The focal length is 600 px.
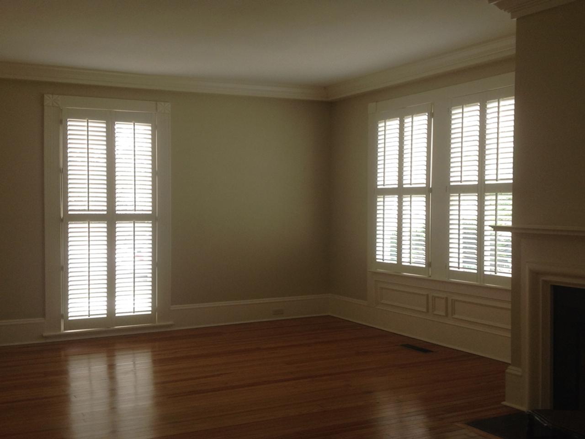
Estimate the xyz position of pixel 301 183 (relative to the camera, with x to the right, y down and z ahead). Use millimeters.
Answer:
(112, -457, 7488)

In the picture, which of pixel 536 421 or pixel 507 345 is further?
pixel 507 345

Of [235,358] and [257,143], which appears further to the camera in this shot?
[257,143]

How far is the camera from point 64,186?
6.23m

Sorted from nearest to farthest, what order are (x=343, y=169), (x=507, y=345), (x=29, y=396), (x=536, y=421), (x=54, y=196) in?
(x=536, y=421) → (x=29, y=396) → (x=507, y=345) → (x=54, y=196) → (x=343, y=169)

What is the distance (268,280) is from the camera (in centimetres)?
733

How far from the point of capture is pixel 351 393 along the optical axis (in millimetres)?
4457

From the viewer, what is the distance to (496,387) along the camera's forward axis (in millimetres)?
4590

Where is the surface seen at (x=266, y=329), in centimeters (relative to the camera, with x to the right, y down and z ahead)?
(-30, 126, 679)

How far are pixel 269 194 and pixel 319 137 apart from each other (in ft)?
3.26

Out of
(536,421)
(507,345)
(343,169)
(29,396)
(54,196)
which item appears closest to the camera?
(536,421)

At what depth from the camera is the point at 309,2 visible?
4168 mm

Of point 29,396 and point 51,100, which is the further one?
point 51,100

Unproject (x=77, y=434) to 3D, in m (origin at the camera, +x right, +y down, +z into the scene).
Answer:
(-1.32, 1.32, 3.66)

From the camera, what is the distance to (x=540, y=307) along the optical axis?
154 inches

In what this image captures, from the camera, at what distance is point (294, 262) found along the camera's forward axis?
295 inches

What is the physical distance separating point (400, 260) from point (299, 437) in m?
3.15

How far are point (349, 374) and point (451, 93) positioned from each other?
282 centimetres

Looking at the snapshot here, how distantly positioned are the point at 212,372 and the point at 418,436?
6.59 ft

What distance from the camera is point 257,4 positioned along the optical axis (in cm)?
422

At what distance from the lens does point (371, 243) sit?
22.4 ft

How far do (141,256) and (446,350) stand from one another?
334cm

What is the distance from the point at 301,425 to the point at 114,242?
11.2 feet
